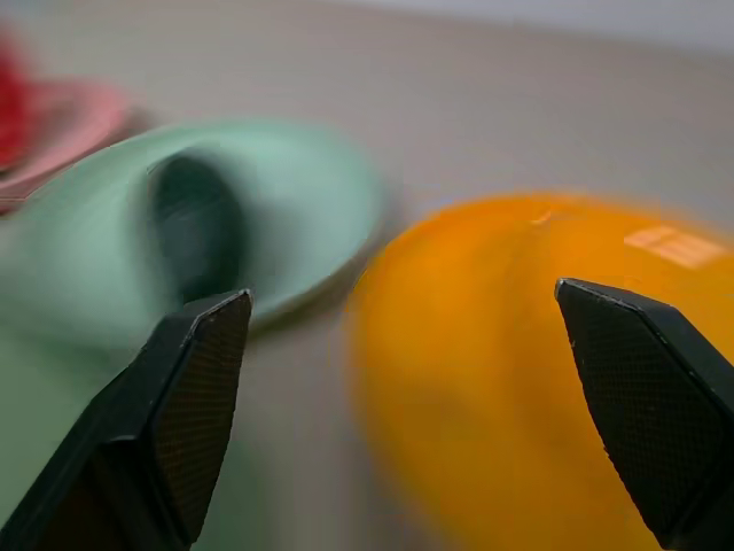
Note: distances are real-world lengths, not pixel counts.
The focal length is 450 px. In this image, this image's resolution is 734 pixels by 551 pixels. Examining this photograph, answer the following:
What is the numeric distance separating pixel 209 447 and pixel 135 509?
0.053 ft

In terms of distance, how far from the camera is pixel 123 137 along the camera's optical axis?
32.1 centimetres

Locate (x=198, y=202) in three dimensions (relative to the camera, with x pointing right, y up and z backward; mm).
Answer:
(-72, 32, -201)

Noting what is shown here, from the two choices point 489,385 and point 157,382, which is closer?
point 157,382

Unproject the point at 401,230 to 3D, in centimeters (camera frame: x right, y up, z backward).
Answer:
(2.2, 2.4, -24.4)

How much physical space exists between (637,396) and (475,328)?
0.401 feet

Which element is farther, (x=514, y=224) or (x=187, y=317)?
(x=514, y=224)

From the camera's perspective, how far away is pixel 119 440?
0.183 ft

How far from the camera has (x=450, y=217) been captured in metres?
0.232

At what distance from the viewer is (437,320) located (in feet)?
0.646

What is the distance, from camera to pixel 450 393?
0.170m

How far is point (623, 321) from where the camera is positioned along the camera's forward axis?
0.078 metres

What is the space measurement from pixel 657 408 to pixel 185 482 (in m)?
0.073

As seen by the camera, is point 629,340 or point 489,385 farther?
point 489,385

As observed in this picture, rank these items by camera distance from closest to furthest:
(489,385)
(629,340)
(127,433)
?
(127,433)
(629,340)
(489,385)

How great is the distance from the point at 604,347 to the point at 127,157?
0.286 meters

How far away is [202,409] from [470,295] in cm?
15.7

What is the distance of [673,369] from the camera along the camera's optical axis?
0.066 meters

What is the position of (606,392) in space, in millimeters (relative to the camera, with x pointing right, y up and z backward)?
(46, -22, -83)

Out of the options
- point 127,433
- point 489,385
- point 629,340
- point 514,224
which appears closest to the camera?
point 127,433

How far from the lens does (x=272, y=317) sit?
202 mm

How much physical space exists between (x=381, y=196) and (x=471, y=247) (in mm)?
60

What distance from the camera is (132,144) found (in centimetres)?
28.1
